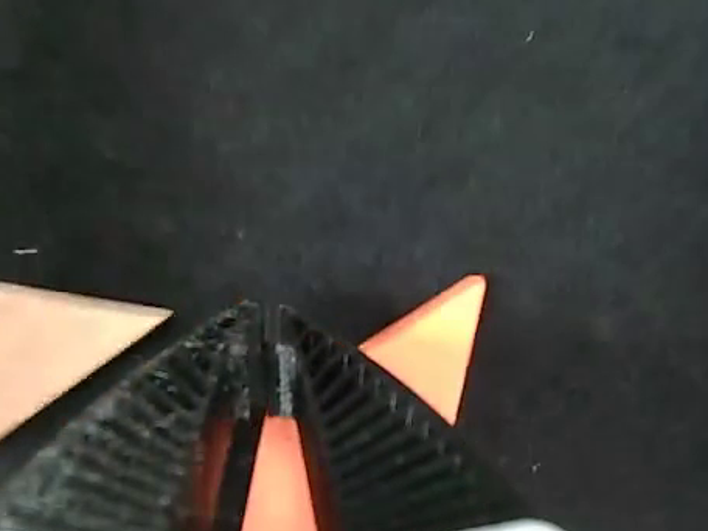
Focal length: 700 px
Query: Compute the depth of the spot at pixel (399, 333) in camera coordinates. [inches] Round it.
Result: Around 6 inches.
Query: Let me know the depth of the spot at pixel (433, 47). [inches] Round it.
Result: Somewhere near 5 inches.
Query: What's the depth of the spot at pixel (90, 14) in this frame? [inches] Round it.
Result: Somewhere near 5 inches.
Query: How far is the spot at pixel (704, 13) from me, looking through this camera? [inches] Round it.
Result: Roughly 6 inches.
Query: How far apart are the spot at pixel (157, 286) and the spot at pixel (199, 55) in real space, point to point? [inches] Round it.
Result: Best guess: 2 inches.
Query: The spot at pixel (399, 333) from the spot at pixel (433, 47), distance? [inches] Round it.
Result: Straight line: 2 inches.
